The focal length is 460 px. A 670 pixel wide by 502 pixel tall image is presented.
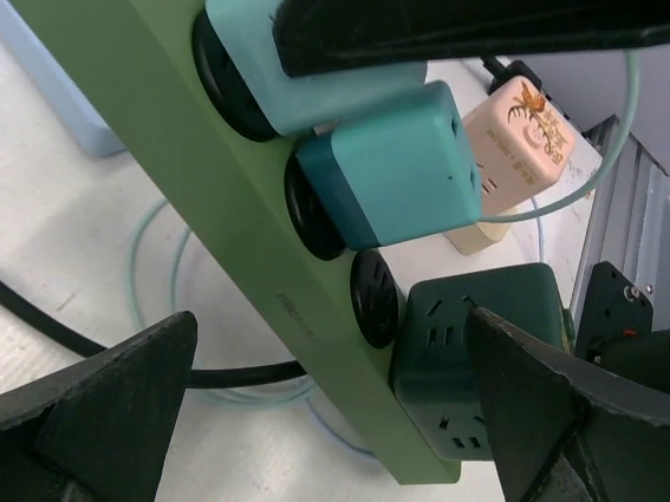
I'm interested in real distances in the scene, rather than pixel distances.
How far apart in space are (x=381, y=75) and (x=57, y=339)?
0.556 ft

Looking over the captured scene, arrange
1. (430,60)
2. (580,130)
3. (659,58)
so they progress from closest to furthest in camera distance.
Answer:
(430,60), (659,58), (580,130)

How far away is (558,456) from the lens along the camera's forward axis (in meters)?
0.086

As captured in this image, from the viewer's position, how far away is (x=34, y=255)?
202 mm

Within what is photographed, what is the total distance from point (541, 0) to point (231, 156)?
0.076 metres

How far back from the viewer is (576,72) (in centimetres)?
46.3

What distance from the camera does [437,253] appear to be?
0.311m

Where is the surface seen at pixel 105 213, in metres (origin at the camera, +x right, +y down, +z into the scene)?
(-0.108, -0.018, 0.221)

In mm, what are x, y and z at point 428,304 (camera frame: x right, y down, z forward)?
(34, 19, 167)

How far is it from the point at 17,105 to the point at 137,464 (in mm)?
189

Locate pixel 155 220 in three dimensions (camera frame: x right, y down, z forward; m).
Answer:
(-0.088, -0.015, 0.231)

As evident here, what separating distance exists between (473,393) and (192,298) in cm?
14.4

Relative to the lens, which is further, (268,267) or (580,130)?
(580,130)

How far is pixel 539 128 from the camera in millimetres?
252

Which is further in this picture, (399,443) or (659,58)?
(659,58)

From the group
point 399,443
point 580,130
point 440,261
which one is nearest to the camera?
point 399,443

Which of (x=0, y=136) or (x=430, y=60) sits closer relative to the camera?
(x=430, y=60)

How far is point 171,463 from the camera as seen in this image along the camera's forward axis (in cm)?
20.1

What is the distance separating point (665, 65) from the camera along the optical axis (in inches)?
16.67

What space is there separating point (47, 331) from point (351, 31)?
17.3 centimetres

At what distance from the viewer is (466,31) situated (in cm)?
9.0

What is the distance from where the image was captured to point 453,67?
386 millimetres

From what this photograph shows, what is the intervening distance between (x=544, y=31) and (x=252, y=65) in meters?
0.068
